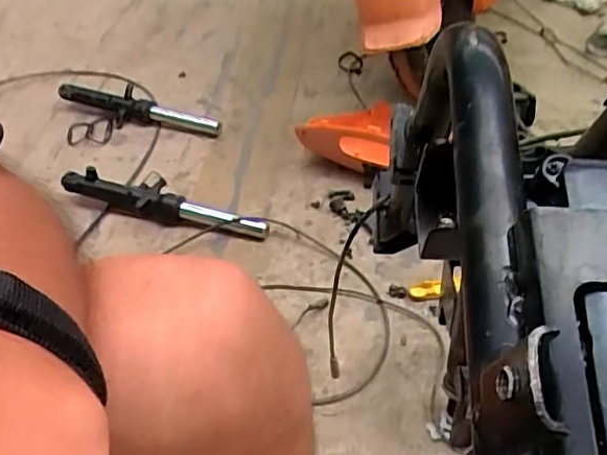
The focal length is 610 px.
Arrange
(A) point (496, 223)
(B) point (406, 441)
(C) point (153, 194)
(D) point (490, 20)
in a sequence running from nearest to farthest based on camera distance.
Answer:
(A) point (496, 223)
(B) point (406, 441)
(C) point (153, 194)
(D) point (490, 20)

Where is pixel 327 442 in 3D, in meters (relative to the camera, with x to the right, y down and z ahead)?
(0.027, 0.238, 0.672)

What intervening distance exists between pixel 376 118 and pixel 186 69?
39.8 centimetres

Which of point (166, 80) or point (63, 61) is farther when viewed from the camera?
point (63, 61)

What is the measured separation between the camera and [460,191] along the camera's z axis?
0.567 ft

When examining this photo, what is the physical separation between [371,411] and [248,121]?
19.93 inches

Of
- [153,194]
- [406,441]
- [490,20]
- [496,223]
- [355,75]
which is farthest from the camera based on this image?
[490,20]

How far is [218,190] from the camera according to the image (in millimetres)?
920

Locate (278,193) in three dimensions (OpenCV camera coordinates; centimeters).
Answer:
(-3.7, -5.0, 90.3)

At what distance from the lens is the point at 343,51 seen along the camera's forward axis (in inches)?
39.77

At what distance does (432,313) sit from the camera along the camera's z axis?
0.767 m

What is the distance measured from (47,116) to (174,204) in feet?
1.186

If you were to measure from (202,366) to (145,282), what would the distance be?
0.044 meters

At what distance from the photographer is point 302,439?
1.076 ft

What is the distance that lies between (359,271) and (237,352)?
570 mm

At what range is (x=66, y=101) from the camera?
1.069 m

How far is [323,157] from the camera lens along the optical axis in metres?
0.920

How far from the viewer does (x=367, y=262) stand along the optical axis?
82.8cm

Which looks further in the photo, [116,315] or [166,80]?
[166,80]

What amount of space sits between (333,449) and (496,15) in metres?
0.869

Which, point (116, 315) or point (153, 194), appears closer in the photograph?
point (116, 315)

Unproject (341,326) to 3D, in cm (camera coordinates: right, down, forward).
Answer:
(4.8, 12.6, 77.8)

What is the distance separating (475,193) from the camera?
0.165 metres
